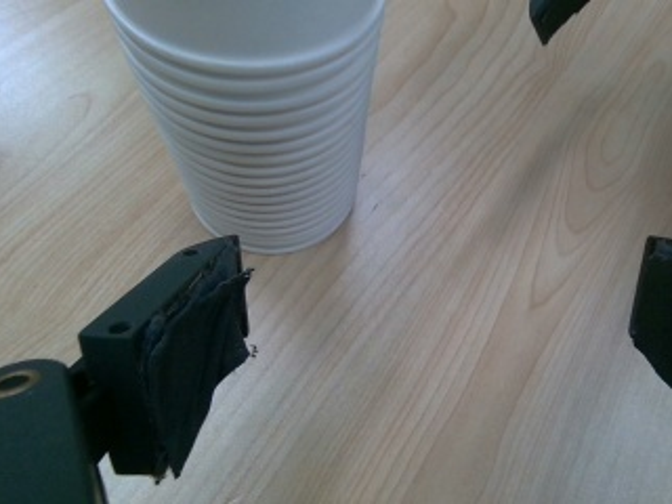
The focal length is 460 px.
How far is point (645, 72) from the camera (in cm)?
27.6
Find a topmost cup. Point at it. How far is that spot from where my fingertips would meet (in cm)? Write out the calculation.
Where the fingertips would meet: at (431, 282), depth ≈ 11.4 cm
Topmost cup: at (242, 36), depth ≈ 10.0 cm
Forward = object depth - fingertip depth = 10.0 - 11.4 = -1.4 cm
Right of the fingertips ≈ -4.3 cm
Down from the fingertips ≈ -5.5 cm
Distance = √(forward² + right² + down²) = √((-1.4)² + (-4.3)² + (-5.5)²) = 7.1 cm
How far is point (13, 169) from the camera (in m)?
0.187
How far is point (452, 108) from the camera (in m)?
0.239
